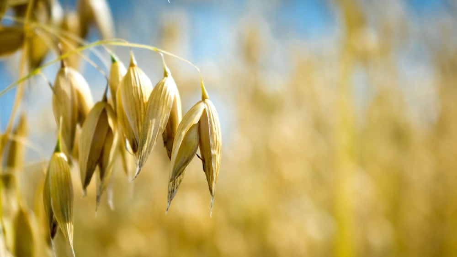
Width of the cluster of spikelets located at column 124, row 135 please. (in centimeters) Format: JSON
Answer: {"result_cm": 3.3}
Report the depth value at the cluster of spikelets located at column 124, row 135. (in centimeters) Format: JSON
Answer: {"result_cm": 10.7}
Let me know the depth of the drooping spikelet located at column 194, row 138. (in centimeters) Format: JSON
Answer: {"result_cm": 10.0}
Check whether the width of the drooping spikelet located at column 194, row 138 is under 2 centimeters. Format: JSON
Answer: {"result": true}
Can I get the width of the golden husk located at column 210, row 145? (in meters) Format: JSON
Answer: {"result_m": 0.004}
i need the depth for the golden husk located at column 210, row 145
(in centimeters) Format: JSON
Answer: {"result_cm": 10.0}
